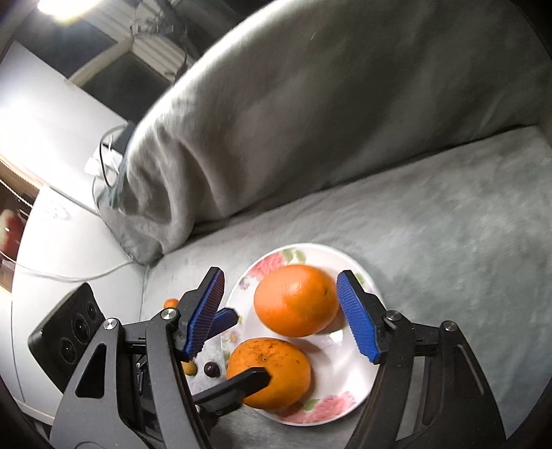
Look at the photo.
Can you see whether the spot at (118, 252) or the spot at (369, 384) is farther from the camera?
The spot at (118, 252)
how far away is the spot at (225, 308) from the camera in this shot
16.4 cm
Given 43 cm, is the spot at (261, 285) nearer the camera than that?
Yes
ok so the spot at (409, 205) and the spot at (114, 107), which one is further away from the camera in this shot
The spot at (114, 107)
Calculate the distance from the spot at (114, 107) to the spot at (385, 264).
96.5 cm
